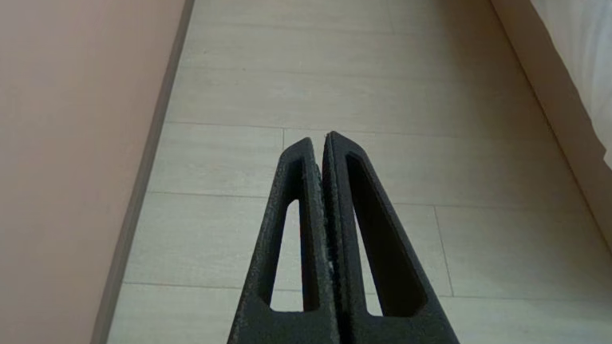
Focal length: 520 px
Input: depth from camera for point (314, 33)
No need to be exact. Use a full sentence.
Output: From the lens, point (314, 33) is about 136 centimeters away.
Input: Compare the depth of point (512, 172) and point (0, 203). Which is farther? Use a full sentence.
Output: Of point (512, 172) and point (0, 203), the more remote from the camera is point (512, 172).
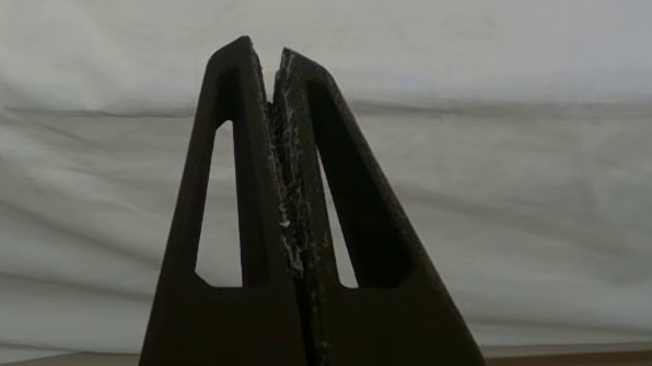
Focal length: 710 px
Input: depth from camera for point (534, 131)
No need to be exact. Use a full sentence.
Output: From the lens, point (534, 131) is about 40 centimeters away.
Input: Compare the depth of point (8, 155) and point (621, 256). Which is farther? Use a full sentence.
Output: Of point (8, 155) and point (621, 256), the more remote from the camera is point (621, 256).
